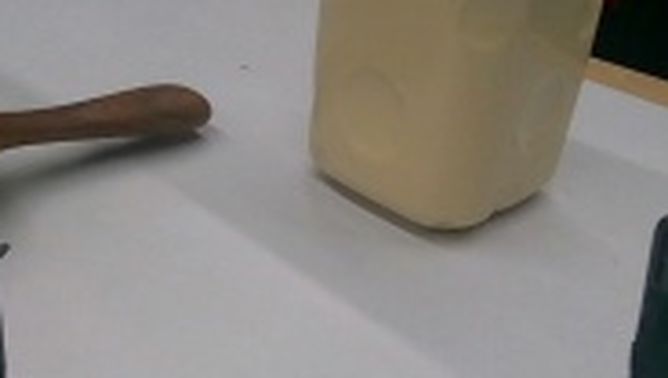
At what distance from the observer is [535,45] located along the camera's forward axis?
26.9cm

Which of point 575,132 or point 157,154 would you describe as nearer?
point 157,154

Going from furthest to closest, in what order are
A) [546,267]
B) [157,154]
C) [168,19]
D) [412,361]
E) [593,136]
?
[168,19] → [593,136] → [157,154] → [546,267] → [412,361]

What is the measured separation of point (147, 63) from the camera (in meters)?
0.43

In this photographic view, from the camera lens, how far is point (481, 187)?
11.35 inches

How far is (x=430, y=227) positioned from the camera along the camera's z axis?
11.53 inches

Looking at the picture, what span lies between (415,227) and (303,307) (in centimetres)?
6.9

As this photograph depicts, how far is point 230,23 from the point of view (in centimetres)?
49.6

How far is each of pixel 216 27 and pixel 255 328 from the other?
0.951ft

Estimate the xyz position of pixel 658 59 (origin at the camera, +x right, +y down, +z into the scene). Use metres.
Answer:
(0.722, -0.289, 1.861)

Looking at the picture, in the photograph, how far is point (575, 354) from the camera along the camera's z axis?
0.25 metres

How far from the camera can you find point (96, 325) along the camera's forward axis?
236 mm

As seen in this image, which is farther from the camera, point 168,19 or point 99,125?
point 168,19

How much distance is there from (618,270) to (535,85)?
73 mm

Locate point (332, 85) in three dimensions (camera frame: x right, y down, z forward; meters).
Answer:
(-0.001, -0.039, 0.300)

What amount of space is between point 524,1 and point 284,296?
12.0 cm

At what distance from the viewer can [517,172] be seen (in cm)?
30.2

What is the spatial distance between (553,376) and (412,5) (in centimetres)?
12.3

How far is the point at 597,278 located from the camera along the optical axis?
0.940 feet

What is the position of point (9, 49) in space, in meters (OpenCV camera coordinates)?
(-0.182, -0.079, 0.427)

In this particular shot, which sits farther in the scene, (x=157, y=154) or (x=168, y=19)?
(x=168, y=19)

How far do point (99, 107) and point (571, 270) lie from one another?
7.47 inches

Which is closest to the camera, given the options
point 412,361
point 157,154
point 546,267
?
point 412,361
